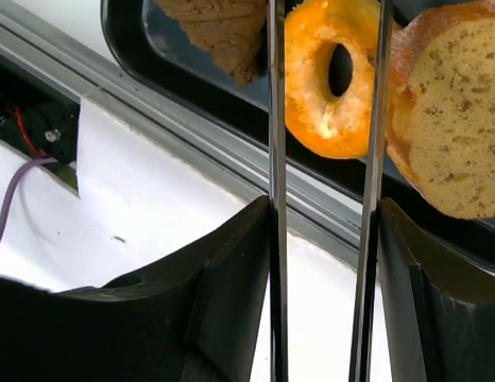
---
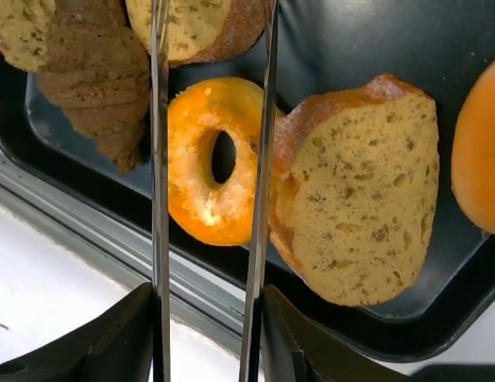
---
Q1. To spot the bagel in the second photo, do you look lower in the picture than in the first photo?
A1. yes

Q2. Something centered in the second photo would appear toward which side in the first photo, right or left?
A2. right

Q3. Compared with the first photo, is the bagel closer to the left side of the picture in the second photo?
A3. yes

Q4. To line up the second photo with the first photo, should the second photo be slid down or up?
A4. up

